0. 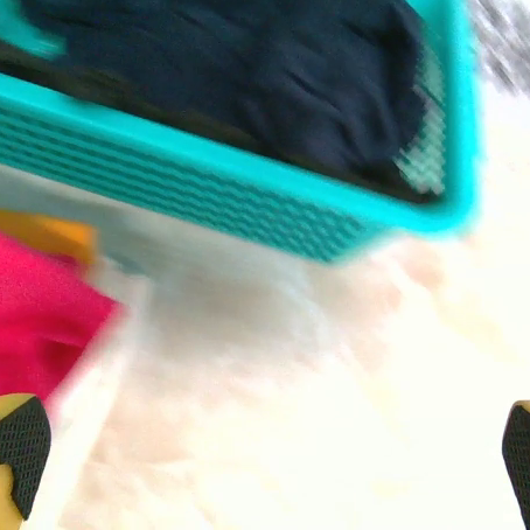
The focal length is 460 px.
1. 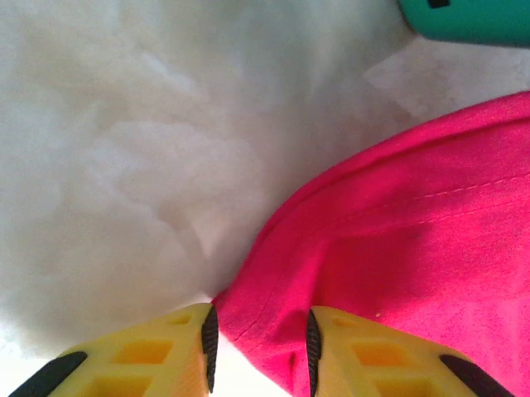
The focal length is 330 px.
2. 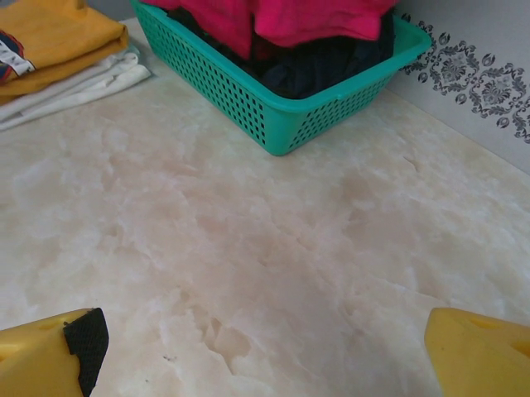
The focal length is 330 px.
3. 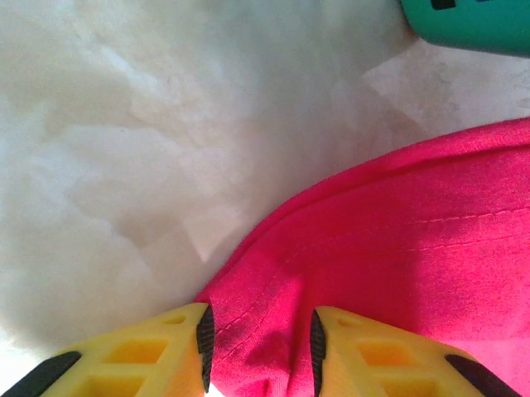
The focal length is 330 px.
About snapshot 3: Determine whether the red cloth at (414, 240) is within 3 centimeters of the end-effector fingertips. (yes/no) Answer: No
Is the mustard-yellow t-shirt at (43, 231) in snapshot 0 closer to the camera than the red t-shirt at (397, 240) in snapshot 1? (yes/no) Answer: No
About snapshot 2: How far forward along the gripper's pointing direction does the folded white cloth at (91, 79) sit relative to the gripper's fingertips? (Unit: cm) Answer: About 37.2 centimeters
